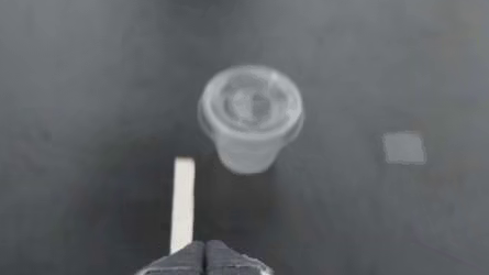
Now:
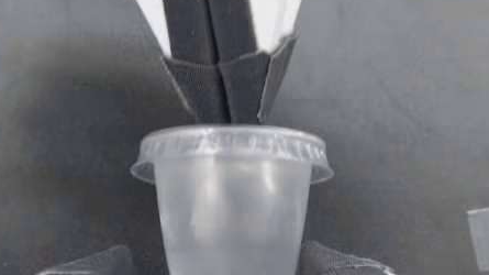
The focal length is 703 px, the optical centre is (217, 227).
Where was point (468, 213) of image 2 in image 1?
[383, 136]
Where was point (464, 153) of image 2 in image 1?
[383, 108]
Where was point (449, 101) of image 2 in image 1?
[377, 83]
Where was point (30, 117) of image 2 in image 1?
[148, 82]
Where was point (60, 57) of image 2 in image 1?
[164, 54]
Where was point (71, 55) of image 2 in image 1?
[170, 53]
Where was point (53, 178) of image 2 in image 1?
[161, 111]
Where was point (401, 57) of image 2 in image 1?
[352, 61]
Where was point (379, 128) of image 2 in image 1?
[337, 94]
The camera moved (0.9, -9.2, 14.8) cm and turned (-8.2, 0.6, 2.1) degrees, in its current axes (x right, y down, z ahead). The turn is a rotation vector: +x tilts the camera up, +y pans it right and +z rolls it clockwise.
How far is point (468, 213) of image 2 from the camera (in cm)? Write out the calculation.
Same point in image 1: (383, 136)
Lens distortion: small
With the camera's turn undone = (383, 136) rotated by (8.2, -0.6, -2.1) degrees = (375, 25)
Parallax in y = 25 - 213 = -188 px
Pixels from centre = 25 - 227 = -202 px
Depth = (focal length × move down - pixels from centre × move ahead) / parallax = (703 × (-9.2) - (-202) × 14.8) / (-188) = (-6467.6 - (-2989.6)) / (-188) = -3478 / (-188) = 18.5 cm
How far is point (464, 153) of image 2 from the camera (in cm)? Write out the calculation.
Same point in image 1: (383, 108)
Lens distortion: small
With the camera's turn undone = (383, 108) rotated by (8.2, -0.6, -2.1) degrees = (375, -5)
Parallax in y = -5 - 153 = -158 px
Pixels from centre = -5 - 227 = -232 px
Depth = (focal length × move down - pixels from centre × move ahead) / parallax = (703 × (-9.2) - (-232) × 14.8) / (-158) = (-6467.6 - (-3433.6)) / (-158) = -3034 / (-158) = 19.2 cm
